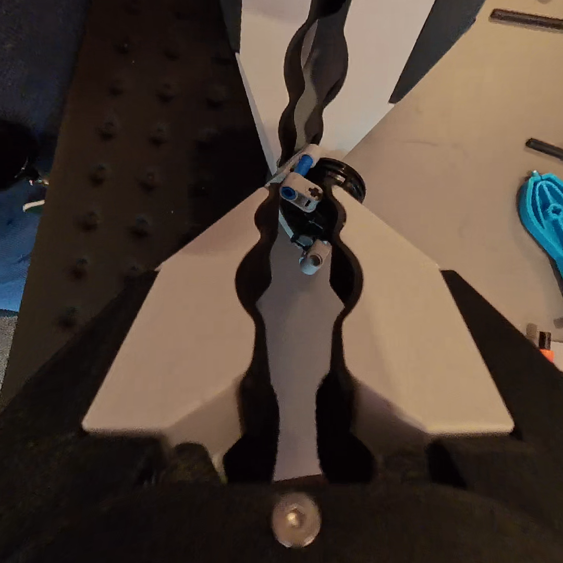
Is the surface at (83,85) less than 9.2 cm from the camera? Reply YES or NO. NO.
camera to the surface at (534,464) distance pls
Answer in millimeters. 61 mm.
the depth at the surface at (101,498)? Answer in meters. 0.060 m.
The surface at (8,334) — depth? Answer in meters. 1.345 m.
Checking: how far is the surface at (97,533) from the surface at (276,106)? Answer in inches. 5.8 in.
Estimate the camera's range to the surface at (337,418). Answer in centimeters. 19.9 cm.
